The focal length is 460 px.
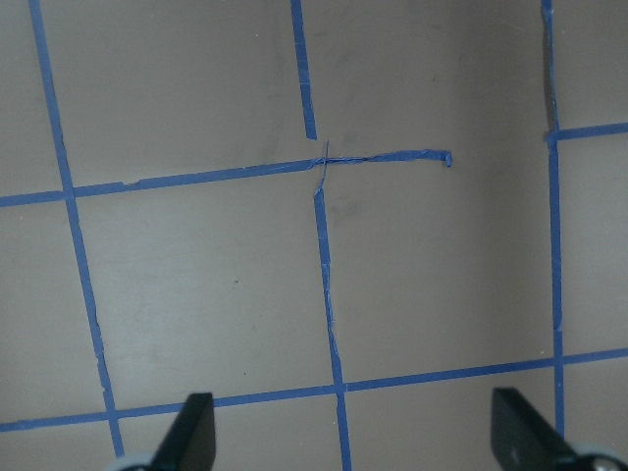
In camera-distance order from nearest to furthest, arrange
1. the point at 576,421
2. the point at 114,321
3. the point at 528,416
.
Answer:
the point at 528,416 < the point at 114,321 < the point at 576,421

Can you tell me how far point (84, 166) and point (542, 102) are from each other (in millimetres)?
450

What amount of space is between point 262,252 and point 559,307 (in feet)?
1.037

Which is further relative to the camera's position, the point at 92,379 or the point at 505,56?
the point at 92,379

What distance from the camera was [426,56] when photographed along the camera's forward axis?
1.424ft

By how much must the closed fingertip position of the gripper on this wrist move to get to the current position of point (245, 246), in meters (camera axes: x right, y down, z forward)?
(-0.082, -0.048, 0.299)

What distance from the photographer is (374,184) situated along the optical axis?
45.3cm

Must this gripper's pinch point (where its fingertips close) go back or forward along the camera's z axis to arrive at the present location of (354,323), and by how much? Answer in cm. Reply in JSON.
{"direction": "forward", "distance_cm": 31.4}

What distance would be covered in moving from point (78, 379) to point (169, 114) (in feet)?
0.955

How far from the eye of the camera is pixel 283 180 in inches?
17.70

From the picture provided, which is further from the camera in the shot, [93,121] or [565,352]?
[565,352]

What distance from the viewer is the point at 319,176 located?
0.450 m

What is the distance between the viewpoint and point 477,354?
0.483m

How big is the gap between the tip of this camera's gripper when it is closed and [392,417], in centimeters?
36.6

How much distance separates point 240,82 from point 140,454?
404 millimetres

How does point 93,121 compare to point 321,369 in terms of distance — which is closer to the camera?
point 93,121

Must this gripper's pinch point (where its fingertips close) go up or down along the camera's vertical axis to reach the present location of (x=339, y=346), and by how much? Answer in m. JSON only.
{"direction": "down", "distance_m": 0.057}

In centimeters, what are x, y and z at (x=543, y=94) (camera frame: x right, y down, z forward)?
(22.2, -13.9, 44.3)

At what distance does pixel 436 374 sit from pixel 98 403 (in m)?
0.359

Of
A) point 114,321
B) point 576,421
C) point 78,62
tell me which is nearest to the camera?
point 78,62

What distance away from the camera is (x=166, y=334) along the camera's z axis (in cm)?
47.1

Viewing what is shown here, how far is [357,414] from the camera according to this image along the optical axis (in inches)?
19.33

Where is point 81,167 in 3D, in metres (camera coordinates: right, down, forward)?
(-0.227, -0.068, 0.443)

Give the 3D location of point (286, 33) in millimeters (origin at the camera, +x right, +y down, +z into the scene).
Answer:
(-27, -191, 428)

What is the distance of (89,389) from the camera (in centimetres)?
47.8

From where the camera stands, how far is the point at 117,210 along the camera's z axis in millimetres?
450

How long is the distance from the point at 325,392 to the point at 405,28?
374 millimetres
